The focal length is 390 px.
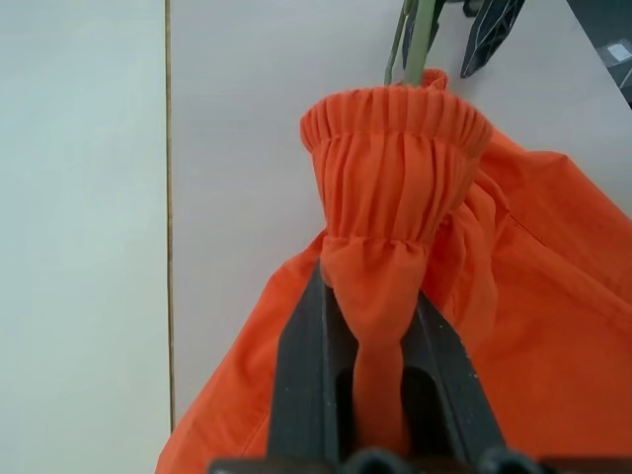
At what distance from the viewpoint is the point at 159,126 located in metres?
0.395

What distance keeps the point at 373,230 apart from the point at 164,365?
29.5 centimetres

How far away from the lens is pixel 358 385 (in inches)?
2.49

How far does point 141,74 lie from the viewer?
0.429 metres

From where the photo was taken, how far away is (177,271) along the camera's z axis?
0.335 m

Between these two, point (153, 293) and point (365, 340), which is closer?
point (365, 340)

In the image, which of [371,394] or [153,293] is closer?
[371,394]

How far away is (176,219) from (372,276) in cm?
32.0

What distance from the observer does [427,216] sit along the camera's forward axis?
0.217ft

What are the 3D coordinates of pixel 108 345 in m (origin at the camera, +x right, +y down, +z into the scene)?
(-0.176, 0.091, 0.327)

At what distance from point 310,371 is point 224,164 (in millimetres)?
323

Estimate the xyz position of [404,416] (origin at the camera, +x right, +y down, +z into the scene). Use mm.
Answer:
(15, 29, 64)

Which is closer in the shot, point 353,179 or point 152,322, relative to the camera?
point 353,179

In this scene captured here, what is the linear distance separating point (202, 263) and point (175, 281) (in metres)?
0.029

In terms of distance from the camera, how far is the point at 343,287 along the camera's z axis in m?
0.065

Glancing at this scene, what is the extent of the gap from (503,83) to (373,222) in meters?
0.310

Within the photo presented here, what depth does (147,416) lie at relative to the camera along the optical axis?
11.75 inches

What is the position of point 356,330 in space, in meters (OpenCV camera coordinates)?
(0.007, 0.015, 0.064)

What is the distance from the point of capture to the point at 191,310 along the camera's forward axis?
12.55 inches

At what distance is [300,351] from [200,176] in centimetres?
32.5

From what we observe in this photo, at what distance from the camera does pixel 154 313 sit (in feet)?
1.071
